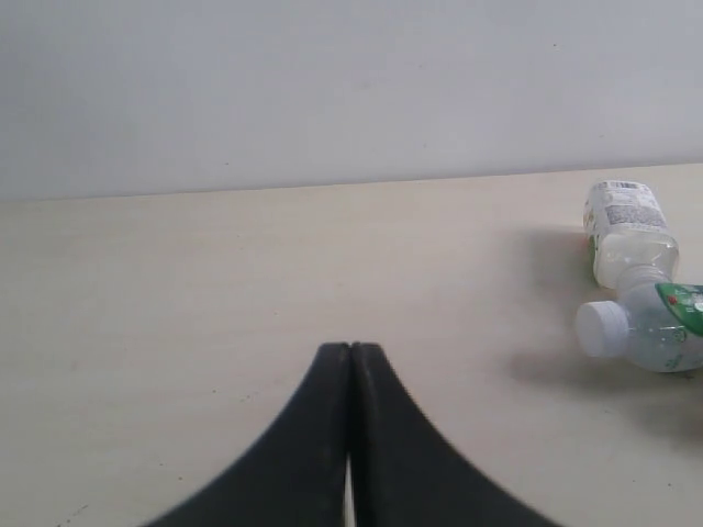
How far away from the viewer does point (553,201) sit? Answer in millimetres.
657 millimetres or so.
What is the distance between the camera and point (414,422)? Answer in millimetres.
It's 84 millimetres away.
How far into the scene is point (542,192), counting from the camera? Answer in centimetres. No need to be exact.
Its depth is about 68 centimetres.
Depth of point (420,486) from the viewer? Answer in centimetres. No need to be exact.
The camera is 7 centimetres from point (420,486).
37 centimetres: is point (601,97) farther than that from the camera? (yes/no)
yes
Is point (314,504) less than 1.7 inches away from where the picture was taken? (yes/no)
no
